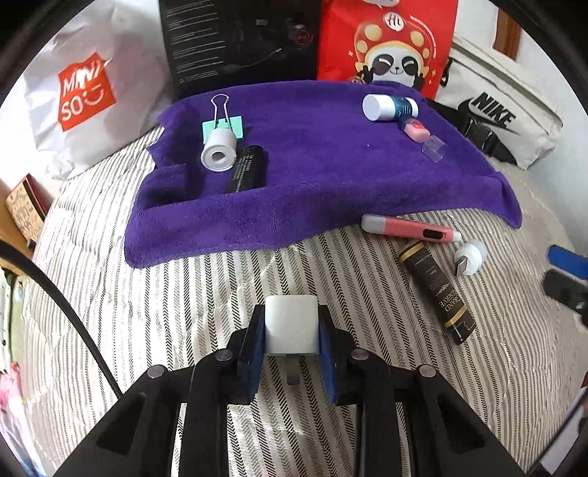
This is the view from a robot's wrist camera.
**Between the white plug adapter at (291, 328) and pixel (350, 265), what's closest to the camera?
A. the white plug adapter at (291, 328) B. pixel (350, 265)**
A.

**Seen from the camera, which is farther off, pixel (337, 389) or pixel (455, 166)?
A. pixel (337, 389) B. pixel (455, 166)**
B.

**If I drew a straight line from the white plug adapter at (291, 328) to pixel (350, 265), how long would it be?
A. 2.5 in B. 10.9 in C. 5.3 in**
A.

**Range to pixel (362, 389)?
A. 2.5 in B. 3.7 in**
A.

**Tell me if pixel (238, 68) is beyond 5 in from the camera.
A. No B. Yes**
B.

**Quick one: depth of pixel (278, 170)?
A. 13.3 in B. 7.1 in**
B.

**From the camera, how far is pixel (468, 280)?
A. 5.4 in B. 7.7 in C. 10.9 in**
A.

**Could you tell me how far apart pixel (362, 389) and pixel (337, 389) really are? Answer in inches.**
0.3 in

